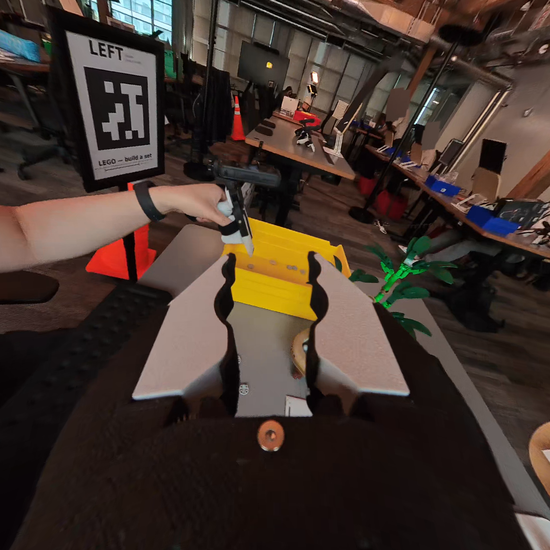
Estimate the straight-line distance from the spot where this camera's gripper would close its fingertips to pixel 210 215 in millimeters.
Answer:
309

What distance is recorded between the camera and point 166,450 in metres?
0.048

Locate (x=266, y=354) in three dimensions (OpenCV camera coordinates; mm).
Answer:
(-15, 146, 425)

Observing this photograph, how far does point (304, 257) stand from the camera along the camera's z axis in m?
0.644

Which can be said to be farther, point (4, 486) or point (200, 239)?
point (200, 239)

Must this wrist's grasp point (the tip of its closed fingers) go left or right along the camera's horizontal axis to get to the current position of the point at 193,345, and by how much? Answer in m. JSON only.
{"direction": "left", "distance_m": 0.025}

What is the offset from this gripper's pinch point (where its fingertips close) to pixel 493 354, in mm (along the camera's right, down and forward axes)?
(1704, 633, 1647)

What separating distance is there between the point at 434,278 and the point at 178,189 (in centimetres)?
284.0

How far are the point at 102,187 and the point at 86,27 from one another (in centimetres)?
29.4

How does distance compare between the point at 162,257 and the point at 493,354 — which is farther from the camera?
the point at 493,354

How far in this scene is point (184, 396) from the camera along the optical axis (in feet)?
0.204

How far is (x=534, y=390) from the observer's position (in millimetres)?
1623

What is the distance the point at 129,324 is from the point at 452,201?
9.175ft

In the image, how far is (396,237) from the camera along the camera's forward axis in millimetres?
3040

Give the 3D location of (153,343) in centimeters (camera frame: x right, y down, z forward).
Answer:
(-4.0, 2.3, 7.6)

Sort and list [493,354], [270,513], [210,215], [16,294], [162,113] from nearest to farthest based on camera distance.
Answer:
[270,513], [210,215], [16,294], [162,113], [493,354]

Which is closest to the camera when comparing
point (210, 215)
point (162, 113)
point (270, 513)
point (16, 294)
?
point (270, 513)

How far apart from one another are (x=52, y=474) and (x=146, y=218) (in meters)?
0.431

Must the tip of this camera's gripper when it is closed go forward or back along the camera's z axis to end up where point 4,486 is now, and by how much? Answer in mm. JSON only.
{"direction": "forward", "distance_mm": 63}

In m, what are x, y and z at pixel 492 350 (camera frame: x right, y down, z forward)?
(1.730, 0.600, 1.835)

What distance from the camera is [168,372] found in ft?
0.221

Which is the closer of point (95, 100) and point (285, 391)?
point (285, 391)

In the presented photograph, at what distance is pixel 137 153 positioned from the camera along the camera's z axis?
0.621 meters

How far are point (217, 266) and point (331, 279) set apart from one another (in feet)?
0.186

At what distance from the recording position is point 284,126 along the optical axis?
2362mm

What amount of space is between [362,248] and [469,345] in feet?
4.139

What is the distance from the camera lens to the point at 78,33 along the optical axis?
1.330ft
